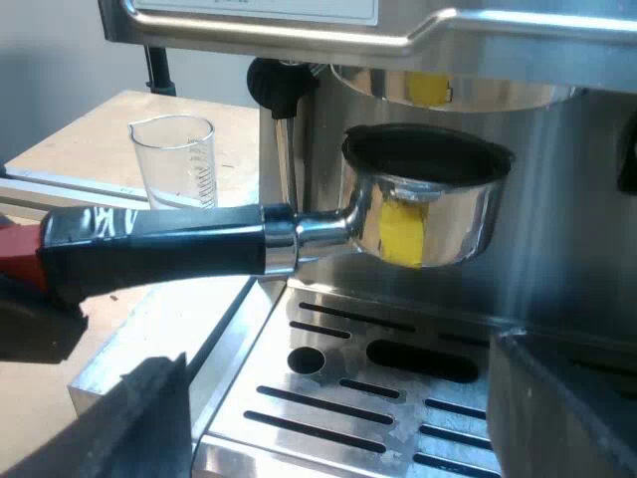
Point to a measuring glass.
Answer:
(174, 159)

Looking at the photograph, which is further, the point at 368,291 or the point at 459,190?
the point at 368,291

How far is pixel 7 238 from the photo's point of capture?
0.658 feet

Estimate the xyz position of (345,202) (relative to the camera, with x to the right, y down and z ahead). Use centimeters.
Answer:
(0.7, -1.7, 22.1)

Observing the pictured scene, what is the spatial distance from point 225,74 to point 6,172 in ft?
2.107

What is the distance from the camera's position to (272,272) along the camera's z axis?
0.715 feet

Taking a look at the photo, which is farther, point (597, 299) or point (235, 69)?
point (235, 69)

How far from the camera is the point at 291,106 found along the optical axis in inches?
11.24

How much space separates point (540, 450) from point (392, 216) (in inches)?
4.53

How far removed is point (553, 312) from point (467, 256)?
129mm

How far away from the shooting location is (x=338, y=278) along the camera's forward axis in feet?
1.137

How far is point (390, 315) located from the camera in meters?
0.334

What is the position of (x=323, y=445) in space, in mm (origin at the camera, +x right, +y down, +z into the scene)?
(-2, 85, 266)

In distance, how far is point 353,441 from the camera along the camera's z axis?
0.879 ft

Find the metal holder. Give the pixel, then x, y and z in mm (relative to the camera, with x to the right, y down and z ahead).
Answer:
[427,198], at (32, -17, 195)

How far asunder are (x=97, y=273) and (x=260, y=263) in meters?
0.053

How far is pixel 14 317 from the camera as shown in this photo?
19.2 cm

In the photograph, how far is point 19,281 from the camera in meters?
0.196

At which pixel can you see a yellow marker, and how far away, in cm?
(427, 88), 17.7 cm
